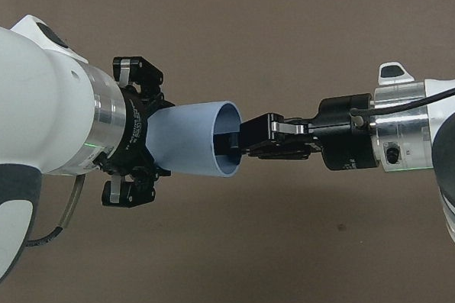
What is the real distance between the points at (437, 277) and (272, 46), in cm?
46.0
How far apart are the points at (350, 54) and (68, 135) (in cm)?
60.5
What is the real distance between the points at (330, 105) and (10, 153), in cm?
30.7
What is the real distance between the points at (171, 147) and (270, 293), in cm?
41.3
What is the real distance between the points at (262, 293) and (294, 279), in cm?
5.4
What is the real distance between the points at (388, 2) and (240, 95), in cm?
29.5
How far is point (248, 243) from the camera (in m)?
0.83
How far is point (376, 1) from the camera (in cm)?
87.4
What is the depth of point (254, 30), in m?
0.87
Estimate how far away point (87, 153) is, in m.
0.37
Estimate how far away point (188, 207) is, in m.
0.84
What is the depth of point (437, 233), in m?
0.84
